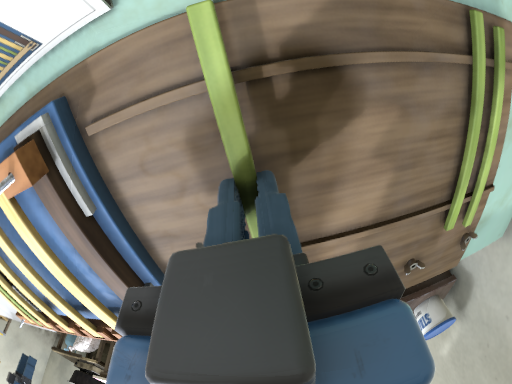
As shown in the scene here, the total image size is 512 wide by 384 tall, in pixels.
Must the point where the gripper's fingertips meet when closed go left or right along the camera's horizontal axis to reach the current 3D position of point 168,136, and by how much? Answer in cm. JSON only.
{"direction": "left", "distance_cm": 5.9}

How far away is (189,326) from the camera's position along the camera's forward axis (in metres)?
0.039

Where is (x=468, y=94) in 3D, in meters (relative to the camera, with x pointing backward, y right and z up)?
(-0.142, 0.198, 0.091)

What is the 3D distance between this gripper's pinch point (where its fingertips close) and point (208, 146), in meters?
0.045

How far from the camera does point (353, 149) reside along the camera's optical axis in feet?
0.560

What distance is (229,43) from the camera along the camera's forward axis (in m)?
0.126

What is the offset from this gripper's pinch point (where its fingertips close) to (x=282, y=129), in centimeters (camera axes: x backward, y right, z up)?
(-0.2, 2.2, 4.4)

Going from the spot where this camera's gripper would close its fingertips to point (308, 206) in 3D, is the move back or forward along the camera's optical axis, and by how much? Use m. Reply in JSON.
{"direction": "forward", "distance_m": 0.040}

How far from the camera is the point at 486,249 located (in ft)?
1.180

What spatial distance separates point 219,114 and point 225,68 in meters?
0.025

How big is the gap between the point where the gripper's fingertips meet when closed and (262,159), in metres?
0.029

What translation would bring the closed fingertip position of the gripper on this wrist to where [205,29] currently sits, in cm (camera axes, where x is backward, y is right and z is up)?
(6.3, -2.1, 8.0)

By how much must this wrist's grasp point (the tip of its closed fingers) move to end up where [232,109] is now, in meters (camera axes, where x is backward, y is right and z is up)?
(0.039, -0.009, 0.044)

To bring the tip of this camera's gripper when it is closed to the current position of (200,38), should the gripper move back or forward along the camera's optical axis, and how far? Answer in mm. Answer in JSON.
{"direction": "back", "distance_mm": 61}

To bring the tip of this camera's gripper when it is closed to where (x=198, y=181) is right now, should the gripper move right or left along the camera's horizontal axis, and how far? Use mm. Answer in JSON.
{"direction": "left", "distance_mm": 41}

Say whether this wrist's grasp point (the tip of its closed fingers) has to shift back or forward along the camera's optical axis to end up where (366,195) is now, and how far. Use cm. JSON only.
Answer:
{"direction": "forward", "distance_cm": 3.7}

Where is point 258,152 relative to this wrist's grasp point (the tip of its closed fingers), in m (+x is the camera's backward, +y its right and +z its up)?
(-0.011, 0.006, 0.029)

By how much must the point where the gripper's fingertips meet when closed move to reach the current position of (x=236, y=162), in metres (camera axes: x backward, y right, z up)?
(0.021, -0.008, 0.017)

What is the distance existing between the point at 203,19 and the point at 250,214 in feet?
0.400
